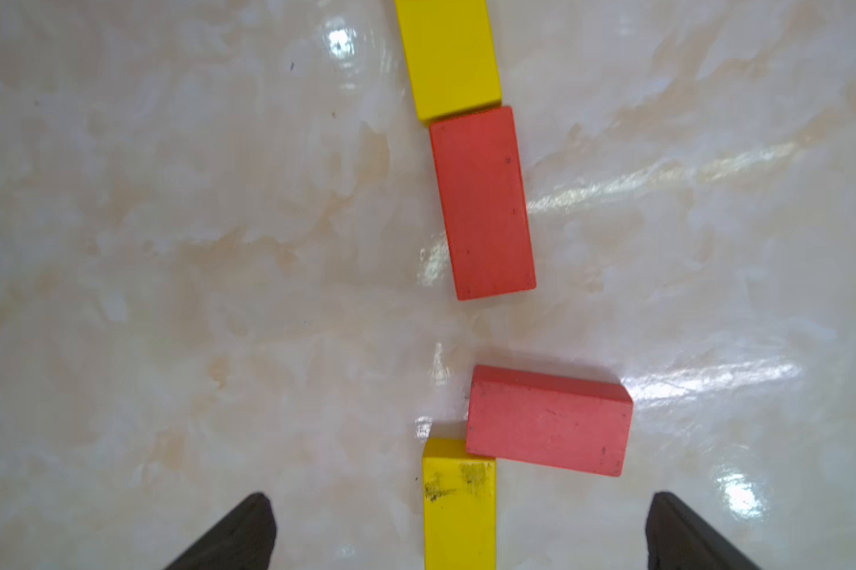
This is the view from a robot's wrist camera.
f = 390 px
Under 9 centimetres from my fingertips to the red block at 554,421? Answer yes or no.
Yes
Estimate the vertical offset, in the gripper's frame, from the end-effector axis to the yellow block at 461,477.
Down by 4.7 centimetres
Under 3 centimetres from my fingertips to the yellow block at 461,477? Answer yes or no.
No
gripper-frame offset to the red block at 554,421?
Right by 3.5 centimetres, then down by 2.2 centimetres, then forward by 5.1 centimetres
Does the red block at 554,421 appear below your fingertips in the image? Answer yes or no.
No
